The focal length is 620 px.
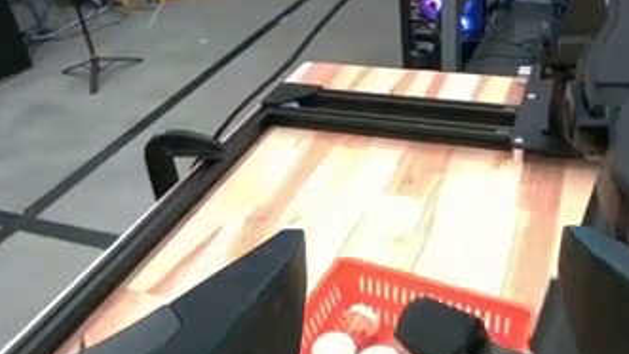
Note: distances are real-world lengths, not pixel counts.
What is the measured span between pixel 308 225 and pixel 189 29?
326.4 cm

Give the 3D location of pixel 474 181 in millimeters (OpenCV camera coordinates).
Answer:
(166, 5, 624)

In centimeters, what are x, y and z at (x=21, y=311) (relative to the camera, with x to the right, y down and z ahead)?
(-81.4, 37.4, 183.8)

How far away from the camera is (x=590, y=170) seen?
61.2 cm

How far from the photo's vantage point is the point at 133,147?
2553 mm

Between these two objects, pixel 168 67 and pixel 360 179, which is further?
pixel 168 67

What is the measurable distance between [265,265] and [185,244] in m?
0.53

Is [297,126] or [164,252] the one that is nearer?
[164,252]

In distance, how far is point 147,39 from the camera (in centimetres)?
360.8

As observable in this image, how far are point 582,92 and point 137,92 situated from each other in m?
2.88

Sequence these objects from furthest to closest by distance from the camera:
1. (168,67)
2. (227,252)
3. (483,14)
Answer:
(168,67)
(483,14)
(227,252)

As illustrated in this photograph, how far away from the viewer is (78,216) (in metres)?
2.20

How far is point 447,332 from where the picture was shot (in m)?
0.29

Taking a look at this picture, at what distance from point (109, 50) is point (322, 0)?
1.27m

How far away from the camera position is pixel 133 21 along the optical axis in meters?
3.89

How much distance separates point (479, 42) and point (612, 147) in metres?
2.59

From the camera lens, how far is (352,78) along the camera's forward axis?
34.13 inches

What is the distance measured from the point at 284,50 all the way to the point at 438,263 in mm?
2804

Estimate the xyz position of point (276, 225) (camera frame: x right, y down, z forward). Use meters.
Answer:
(-0.035, 0.047, 0.611)

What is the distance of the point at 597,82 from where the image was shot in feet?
1.04

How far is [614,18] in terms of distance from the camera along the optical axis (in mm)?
318

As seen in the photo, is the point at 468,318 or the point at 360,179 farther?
the point at 360,179

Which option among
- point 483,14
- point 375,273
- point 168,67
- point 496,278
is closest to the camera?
point 375,273
